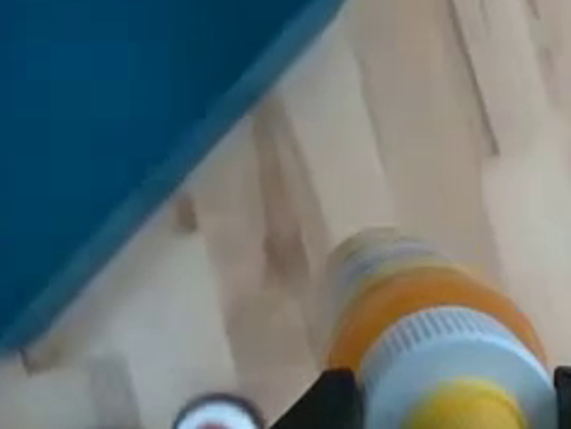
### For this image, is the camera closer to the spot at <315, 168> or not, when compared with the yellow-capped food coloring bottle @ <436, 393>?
No.

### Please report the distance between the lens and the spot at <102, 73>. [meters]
It's roughly 0.380 m from the lens.

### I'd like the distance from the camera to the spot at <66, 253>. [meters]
0.365 m from the camera.

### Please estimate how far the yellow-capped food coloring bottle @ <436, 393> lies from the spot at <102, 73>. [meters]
I'd say 0.311 m.

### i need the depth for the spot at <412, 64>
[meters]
Roughly 0.379 m.

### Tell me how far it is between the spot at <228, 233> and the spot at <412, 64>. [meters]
About 0.118 m.

